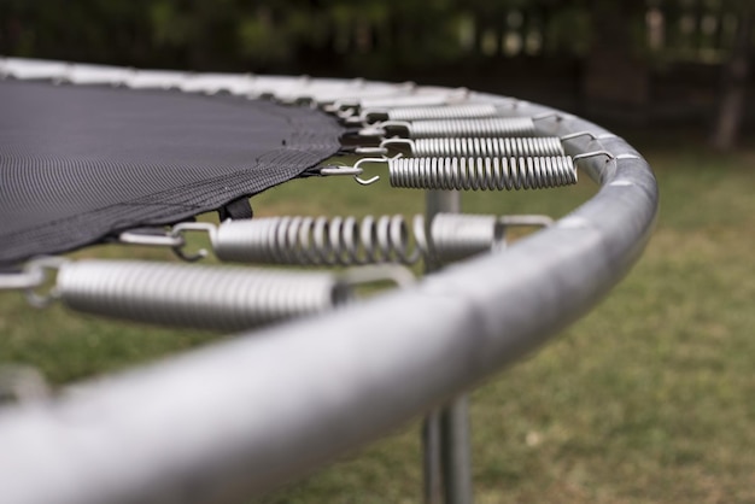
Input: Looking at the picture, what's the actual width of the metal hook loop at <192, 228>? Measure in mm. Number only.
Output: 20
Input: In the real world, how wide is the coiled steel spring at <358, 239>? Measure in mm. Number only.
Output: 20
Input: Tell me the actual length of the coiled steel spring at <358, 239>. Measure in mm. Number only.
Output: 171
